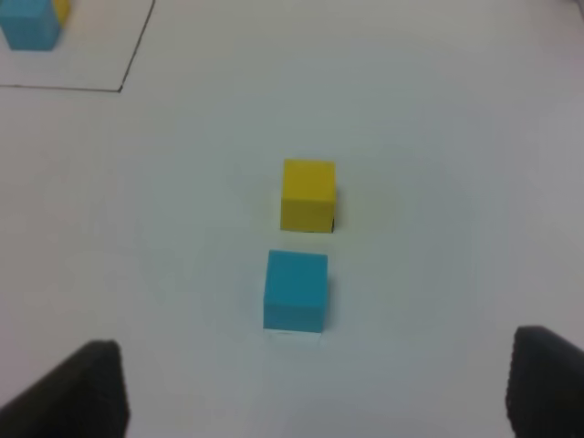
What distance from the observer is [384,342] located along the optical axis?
38.7cm

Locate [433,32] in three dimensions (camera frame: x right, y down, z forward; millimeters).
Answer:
(156, -210, 627)

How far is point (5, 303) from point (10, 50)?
29.3 centimetres

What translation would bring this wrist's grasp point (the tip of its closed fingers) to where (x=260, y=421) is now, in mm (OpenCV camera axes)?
(-23, 96, 229)

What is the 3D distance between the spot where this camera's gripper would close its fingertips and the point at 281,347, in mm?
267

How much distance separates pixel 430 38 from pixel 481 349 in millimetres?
371

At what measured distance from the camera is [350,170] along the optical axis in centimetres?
48.7

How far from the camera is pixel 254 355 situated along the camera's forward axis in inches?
14.77

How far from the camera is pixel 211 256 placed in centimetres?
42.2

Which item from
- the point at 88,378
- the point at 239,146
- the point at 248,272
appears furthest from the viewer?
the point at 239,146

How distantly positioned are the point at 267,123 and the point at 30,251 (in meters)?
0.23

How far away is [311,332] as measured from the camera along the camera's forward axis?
0.39m

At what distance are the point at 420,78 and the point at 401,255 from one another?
22.7 cm

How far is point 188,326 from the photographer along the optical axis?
38.5 centimetres

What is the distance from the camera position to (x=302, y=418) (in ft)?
1.15

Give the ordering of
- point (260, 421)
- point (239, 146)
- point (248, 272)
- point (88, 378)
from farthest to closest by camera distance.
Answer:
point (239, 146) → point (248, 272) → point (260, 421) → point (88, 378)

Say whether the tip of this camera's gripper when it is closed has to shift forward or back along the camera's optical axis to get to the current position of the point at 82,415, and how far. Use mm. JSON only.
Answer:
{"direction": "back", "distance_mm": 23}

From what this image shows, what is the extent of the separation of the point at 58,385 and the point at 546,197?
18.38 inches

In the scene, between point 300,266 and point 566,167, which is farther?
point 566,167

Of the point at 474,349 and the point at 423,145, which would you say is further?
the point at 423,145

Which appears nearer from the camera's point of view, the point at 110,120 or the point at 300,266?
the point at 300,266

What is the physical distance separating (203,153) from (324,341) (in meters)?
0.20

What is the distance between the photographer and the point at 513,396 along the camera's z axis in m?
0.12

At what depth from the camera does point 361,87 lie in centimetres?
55.9

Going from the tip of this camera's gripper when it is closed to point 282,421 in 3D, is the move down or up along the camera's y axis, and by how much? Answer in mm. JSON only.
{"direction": "down", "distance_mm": 96}

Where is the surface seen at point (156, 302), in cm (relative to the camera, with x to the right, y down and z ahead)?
(-9.7, 5.9, 39.5)

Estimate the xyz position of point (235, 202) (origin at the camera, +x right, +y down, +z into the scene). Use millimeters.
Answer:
(-48, -15, 457)
